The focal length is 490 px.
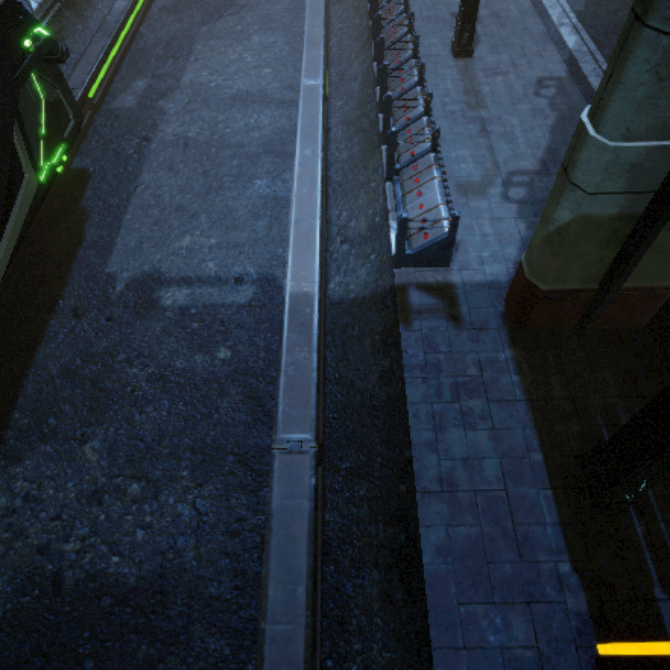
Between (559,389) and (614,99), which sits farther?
(559,389)

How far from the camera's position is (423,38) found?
42.5ft

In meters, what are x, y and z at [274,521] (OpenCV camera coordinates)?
(-0.82, 2.50, 6.97)

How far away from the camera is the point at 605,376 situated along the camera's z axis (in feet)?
24.4

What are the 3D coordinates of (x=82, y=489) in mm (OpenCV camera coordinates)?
(-3976, 2393, 8064)

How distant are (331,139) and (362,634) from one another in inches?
418

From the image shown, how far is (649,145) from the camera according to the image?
4755mm

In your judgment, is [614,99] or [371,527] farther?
[371,527]

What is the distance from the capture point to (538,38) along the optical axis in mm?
12694

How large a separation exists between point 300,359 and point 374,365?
1.28 meters

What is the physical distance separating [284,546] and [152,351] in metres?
4.48

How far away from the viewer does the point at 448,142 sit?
1050cm

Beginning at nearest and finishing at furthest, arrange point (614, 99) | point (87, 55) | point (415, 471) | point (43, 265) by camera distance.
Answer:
point (614, 99) → point (415, 471) → point (43, 265) → point (87, 55)

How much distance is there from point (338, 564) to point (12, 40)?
10.6 m

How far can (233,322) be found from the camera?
31.4 feet

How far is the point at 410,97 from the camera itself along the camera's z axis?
10429 mm

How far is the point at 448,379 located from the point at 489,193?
4.32m

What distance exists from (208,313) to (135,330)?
1416mm

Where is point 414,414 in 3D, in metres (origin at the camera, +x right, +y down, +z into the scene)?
(1.16, 1.12, 7.28)

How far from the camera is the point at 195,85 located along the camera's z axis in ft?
46.1

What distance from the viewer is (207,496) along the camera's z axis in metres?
7.92

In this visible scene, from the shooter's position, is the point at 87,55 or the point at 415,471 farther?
the point at 87,55

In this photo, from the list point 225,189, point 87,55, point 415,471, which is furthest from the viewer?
point 87,55
